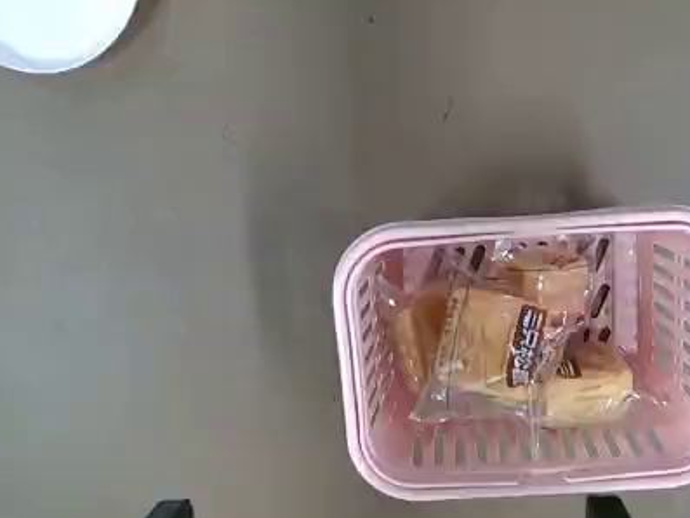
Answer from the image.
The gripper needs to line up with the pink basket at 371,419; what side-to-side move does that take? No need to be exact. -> left: 4 centimetres
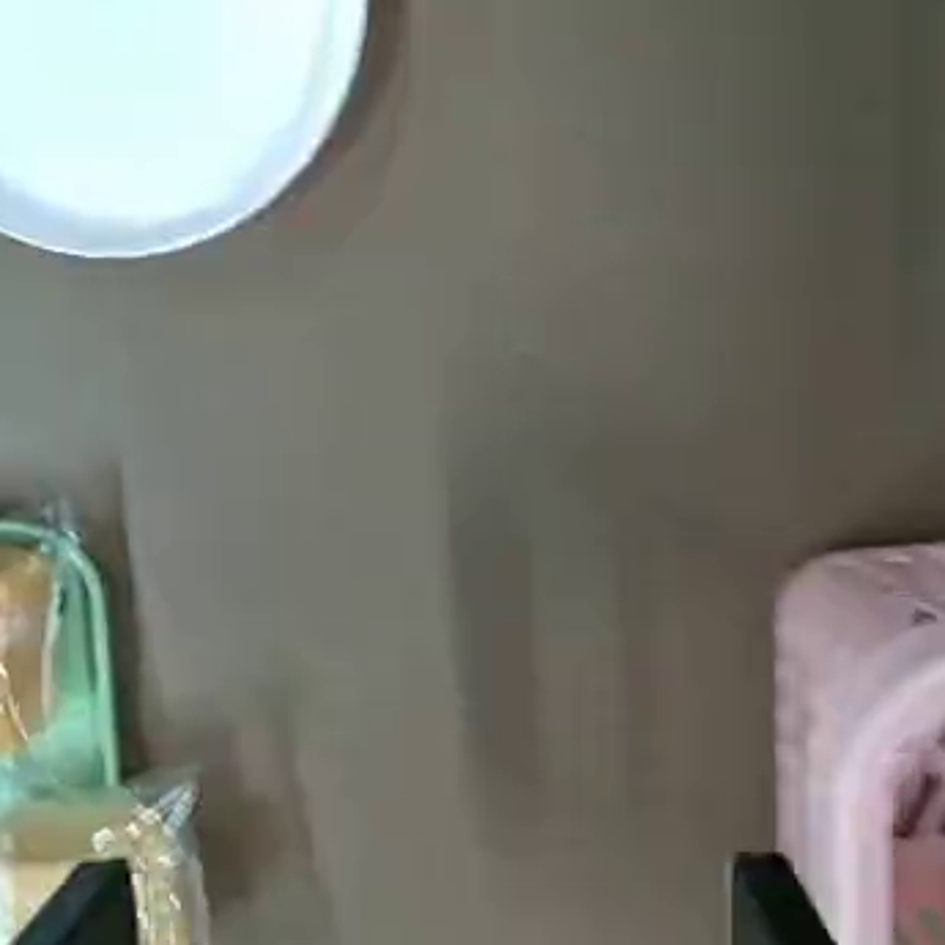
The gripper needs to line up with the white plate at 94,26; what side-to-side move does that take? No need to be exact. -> left: 14 centimetres
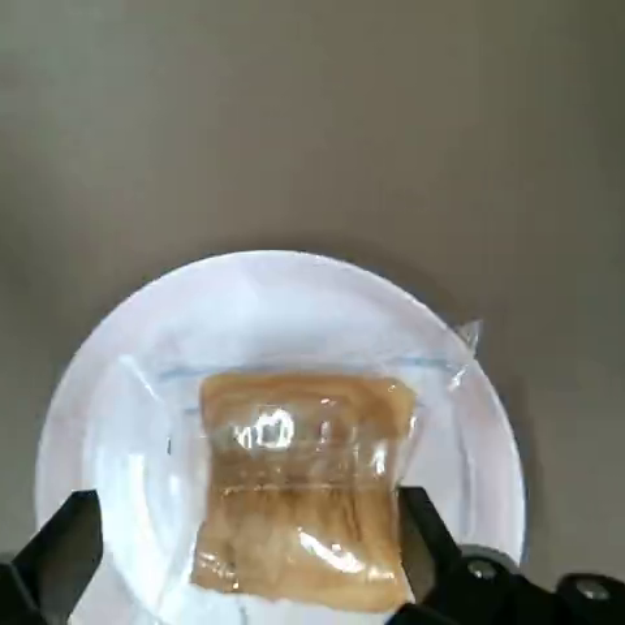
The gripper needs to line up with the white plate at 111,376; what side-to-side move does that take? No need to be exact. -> left: 6 centimetres
